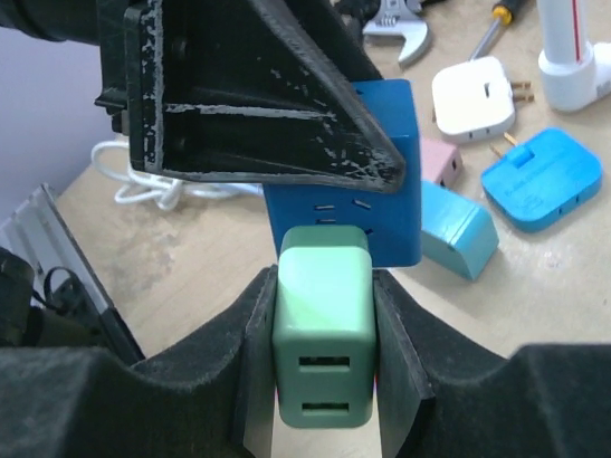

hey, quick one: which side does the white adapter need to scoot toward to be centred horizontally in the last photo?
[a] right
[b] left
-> [b] left
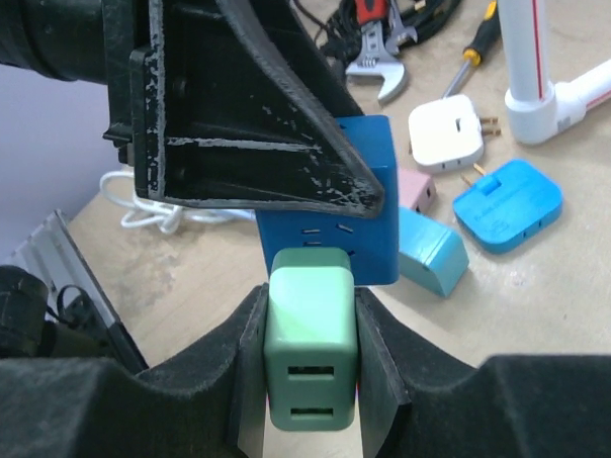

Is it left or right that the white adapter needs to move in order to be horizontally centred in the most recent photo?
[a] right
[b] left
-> [b] left
